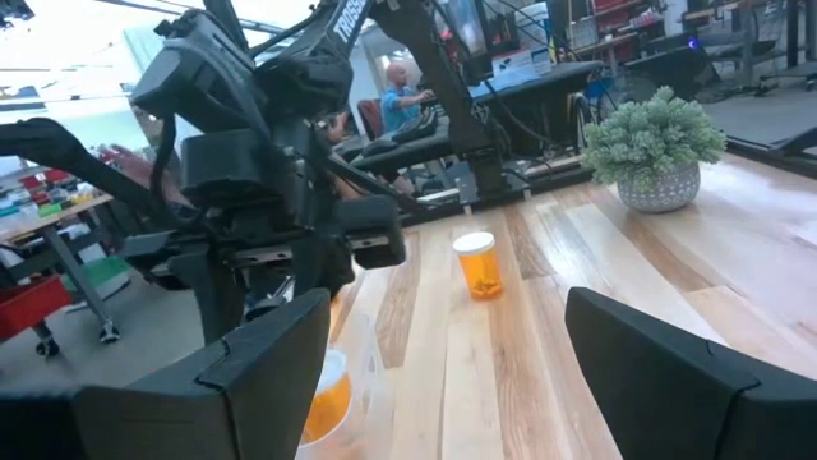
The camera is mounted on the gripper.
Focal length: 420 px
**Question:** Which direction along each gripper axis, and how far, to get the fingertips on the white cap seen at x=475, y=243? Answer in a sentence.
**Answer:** Move the gripper 2.3 inches right, 4.4 inches down and 12.7 inches forward.

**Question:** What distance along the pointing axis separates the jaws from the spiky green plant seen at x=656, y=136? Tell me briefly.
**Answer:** Roughly 14.4 inches ahead of the tips.

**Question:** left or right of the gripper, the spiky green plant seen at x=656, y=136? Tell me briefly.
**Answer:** The spiky green plant seen at x=656, y=136? right.

